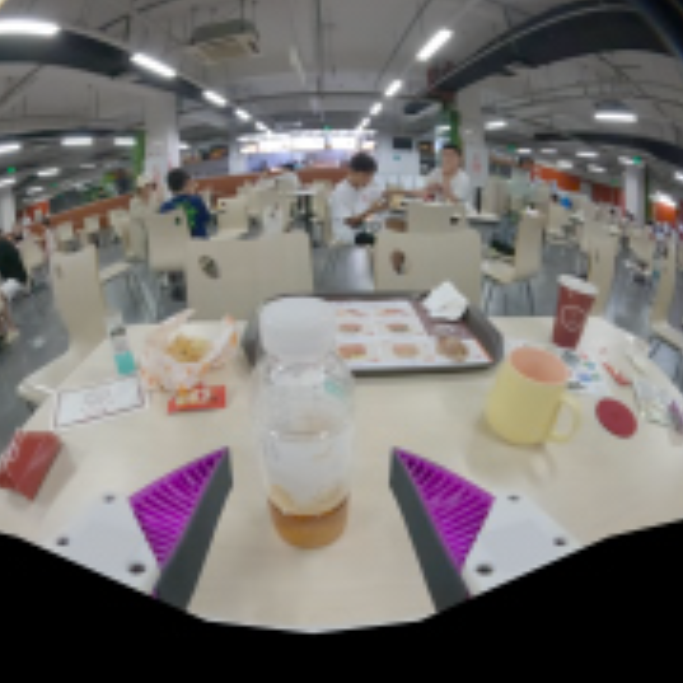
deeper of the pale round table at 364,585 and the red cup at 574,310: The red cup.
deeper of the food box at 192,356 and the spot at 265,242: The spot at 265,242.
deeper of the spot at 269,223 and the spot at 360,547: The spot at 269,223.
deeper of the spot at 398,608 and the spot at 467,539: The spot at 398,608.
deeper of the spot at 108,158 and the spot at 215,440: The spot at 108,158.
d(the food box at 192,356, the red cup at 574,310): 26 in.
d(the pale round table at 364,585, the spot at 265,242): 32 in.
